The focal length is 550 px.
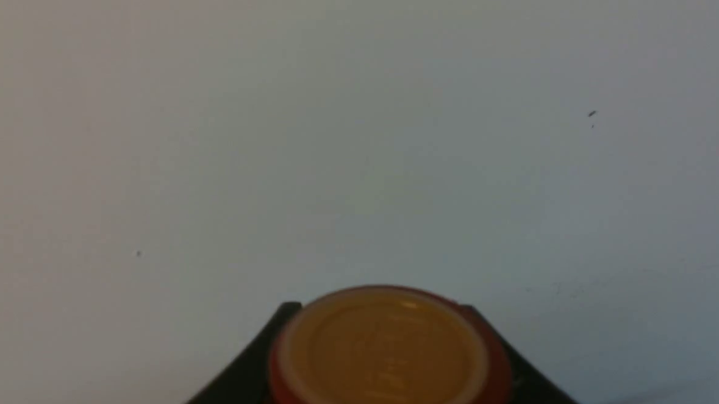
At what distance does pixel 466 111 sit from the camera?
0.972 feet

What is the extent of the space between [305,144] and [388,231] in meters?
0.07

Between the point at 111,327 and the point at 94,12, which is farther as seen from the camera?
the point at 111,327

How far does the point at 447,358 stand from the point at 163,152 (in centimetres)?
22.0

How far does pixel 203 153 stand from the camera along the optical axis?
0.883 feet

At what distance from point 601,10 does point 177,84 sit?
0.22 meters

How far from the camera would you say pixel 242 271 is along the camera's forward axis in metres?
0.30

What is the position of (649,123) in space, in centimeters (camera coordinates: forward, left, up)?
(33.1, -17.4, 4.7)

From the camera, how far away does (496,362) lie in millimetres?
89

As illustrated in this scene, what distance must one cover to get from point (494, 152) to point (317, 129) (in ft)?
0.34

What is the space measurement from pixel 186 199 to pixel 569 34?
8.56 inches

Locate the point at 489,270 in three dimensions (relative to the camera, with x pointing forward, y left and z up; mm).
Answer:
(341, -81, -43)

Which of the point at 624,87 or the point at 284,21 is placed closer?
the point at 284,21

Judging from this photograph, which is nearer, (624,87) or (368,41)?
(368,41)

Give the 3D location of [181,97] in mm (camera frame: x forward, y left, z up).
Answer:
(257, 82, 49)

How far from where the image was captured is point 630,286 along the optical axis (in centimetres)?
37.9

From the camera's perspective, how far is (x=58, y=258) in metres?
0.27

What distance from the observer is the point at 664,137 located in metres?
0.34

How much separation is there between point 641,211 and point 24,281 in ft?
1.17

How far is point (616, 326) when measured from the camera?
15.38 inches

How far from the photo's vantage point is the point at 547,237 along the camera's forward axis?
344 mm
